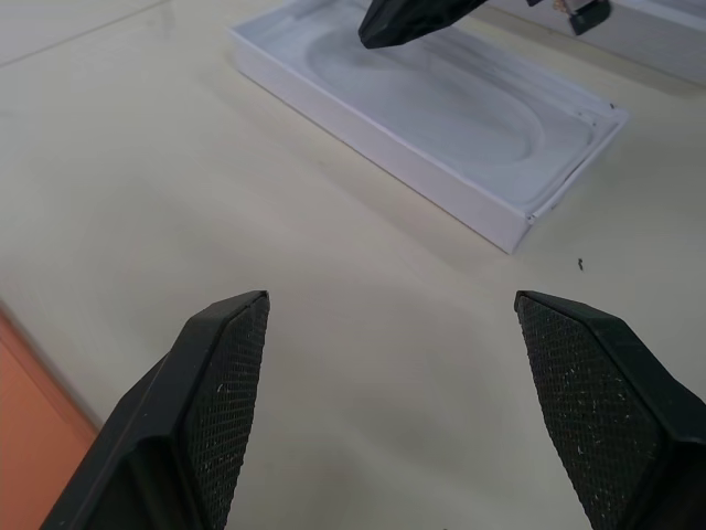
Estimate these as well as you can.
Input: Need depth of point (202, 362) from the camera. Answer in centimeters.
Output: That's 6.5 centimeters.
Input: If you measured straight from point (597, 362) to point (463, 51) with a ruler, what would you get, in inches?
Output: Just about 9.5 inches.
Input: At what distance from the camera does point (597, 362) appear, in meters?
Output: I'd estimate 0.070 meters.
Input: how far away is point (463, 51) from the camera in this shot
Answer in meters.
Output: Estimated at 0.261 meters.
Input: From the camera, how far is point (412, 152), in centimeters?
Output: Depth: 19.7 centimeters.
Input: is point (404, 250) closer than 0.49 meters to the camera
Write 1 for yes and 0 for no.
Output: 1
